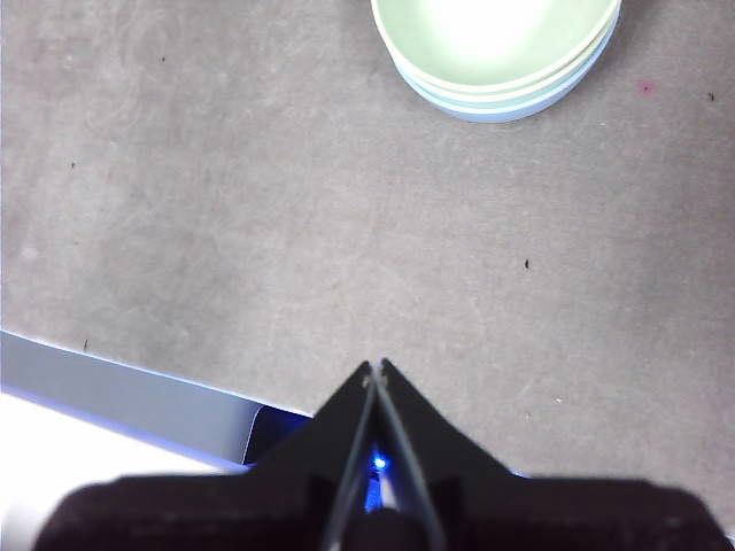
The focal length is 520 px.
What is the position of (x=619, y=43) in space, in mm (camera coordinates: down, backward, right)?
(-149, -336, 157)

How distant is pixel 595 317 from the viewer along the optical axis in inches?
12.48

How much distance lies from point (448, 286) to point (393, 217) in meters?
0.063

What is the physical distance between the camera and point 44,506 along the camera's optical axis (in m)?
0.413

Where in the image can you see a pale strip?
[128, 396]

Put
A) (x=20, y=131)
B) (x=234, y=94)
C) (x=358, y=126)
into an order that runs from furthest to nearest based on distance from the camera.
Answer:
(x=20, y=131)
(x=234, y=94)
(x=358, y=126)

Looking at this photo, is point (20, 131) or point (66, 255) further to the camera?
point (20, 131)

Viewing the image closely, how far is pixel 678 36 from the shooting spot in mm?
327

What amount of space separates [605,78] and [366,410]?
31.5 cm

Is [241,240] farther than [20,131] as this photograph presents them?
No

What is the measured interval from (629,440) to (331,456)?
275 millimetres

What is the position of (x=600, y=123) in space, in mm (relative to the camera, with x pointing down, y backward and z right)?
(-96, -333, 143)

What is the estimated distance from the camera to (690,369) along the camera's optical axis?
29.8 centimetres

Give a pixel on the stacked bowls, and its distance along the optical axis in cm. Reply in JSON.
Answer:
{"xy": [496, 52], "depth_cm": 35.7}

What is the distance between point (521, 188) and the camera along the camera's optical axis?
34.1 centimetres

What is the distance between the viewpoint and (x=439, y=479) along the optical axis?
74 mm

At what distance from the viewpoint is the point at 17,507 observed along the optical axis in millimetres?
419

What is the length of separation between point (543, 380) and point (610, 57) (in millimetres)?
212

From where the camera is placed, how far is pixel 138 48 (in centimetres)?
45.2
